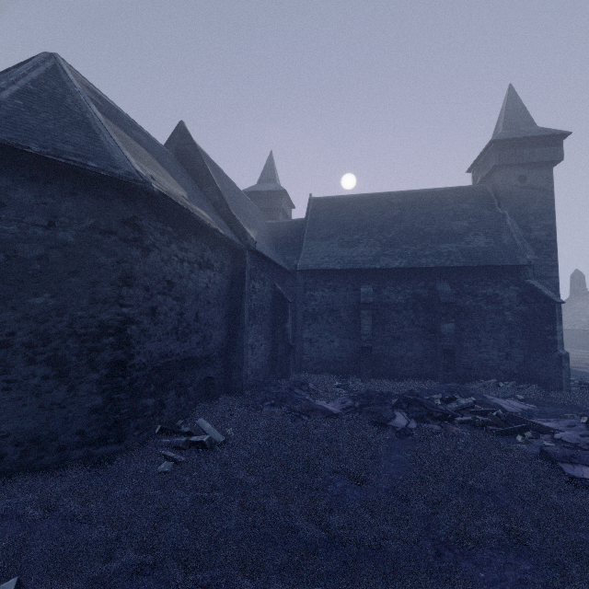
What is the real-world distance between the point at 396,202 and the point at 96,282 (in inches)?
774

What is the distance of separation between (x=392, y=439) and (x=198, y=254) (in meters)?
9.04

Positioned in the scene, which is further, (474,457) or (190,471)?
(474,457)

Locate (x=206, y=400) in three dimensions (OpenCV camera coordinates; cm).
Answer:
(-348, 421, 1166)

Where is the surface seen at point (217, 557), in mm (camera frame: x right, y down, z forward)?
(-1104, 3774, 4230)

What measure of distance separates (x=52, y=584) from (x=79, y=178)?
7.57 meters

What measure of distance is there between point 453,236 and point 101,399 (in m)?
19.5

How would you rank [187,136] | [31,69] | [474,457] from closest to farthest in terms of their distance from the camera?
[474,457] → [31,69] → [187,136]

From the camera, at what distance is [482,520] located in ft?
16.6

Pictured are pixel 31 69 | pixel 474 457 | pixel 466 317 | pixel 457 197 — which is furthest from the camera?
pixel 457 197

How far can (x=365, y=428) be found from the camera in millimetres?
9297

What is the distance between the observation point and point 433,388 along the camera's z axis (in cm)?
1330

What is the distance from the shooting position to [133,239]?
7664 mm

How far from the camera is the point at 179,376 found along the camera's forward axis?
9.55 meters

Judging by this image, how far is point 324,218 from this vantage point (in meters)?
21.7

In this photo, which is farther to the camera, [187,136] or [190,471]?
[187,136]

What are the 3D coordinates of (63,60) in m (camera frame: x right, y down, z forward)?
(-7.36, -7.44, 9.36)

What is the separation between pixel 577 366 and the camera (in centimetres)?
2552

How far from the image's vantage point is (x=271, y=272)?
668 inches

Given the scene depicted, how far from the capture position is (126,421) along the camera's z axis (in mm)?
7387

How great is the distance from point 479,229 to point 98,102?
65.7ft

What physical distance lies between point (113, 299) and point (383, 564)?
753 centimetres

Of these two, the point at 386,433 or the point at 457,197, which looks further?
the point at 457,197
